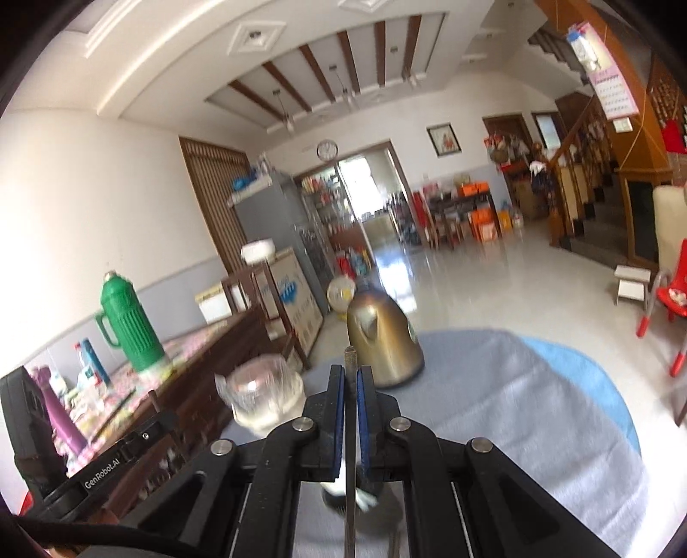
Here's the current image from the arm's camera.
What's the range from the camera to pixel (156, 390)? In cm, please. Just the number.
48

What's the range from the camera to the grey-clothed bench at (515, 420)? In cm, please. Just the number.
33

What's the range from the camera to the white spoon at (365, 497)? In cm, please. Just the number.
22

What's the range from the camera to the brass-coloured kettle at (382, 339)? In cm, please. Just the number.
51

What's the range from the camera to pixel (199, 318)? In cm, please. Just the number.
187

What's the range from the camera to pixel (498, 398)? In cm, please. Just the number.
39

